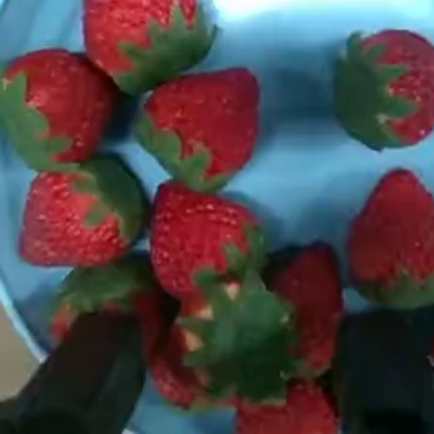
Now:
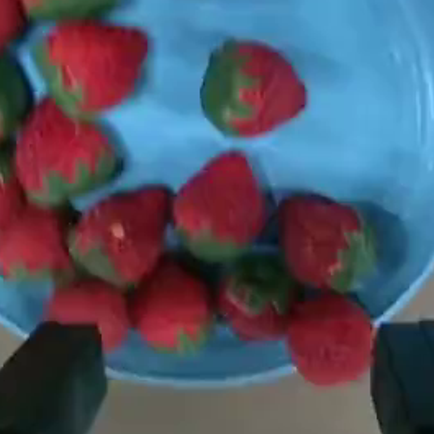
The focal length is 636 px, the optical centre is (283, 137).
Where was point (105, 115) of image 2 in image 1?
[235, 179]
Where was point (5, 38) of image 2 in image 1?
[101, 123]
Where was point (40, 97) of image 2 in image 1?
[154, 185]
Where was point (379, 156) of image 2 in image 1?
out of view
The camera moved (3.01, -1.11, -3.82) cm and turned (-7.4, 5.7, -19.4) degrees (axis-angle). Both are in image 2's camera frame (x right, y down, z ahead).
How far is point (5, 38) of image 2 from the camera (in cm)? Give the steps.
Match in image 1: (101, 123)
Lens distortion: small
Without the rotation = (101, 123) rotated by (7.4, -5.7, 19.4) degrees = (58, -34)
Shift in y = -34 - 38 = -72 px
Pixels from centre = -34 - 137 = -171 px
Depth = (focal length * move down - pixels from centre * move ahead) / shift = (636 * (-1.11) - (-171) * (-3.82)) / (-72) = (-705.96 - 653.22) / (-72) = -1359.18 / (-72) = 18.9 cm
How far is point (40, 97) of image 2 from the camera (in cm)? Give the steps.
Match in image 1: (154, 185)
Lens distortion: small
Without the rotation = (154, 185) rotated by (7.4, -5.7, 19.4) degrees = (92, 47)
Shift in x = 92 - 40 = 52 px
Pixels from centre = 92 - 283 = -191 px
Depth = (focal length * move right - pixels from centre * move ahead) / shift = (636 * 3.01 - (-191) * (-3.82)) / 52 = (1914.36 - 729.62) / 52 = 1184.74 / 52 = 22.8 cm
